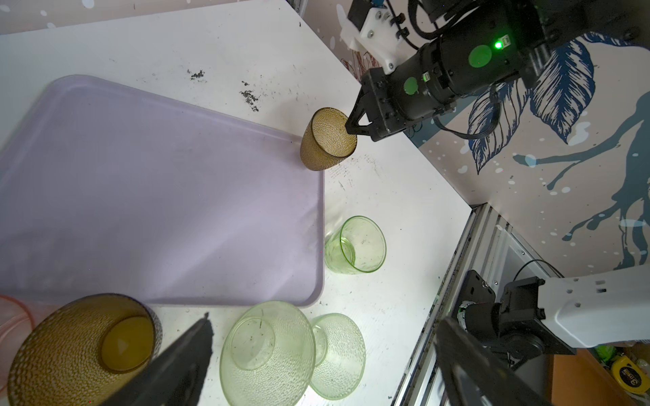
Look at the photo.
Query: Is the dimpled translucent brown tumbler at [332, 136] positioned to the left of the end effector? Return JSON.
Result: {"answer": false}
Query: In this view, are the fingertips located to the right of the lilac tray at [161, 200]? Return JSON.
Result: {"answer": true}
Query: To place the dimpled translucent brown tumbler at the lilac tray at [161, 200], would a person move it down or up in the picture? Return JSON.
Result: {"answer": "down"}
